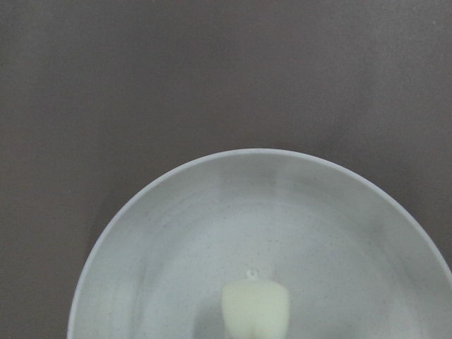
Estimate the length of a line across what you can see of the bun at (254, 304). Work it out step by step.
Physical span ~ 3.5 cm
Edges: (221, 304), (289, 304)
Span in the image = 289 - 221 = 68 px
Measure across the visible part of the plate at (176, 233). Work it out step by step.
Physical span ~ 17.0 cm
Edges: (95, 244), (433, 244)
Span in the image = 433 - 95 = 338 px
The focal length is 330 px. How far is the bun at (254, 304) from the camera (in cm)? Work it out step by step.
Distance = focal length * physical span / span in the image = 330 * 3.5 / 68 = 17.0 cm
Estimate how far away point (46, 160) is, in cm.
21.4
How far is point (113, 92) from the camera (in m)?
0.214
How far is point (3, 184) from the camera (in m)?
0.216
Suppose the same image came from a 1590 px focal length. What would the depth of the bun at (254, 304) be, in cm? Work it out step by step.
Distance = focal length * physical span / span in the image = 1590 * 3.5 / 68 = 81.8 cm
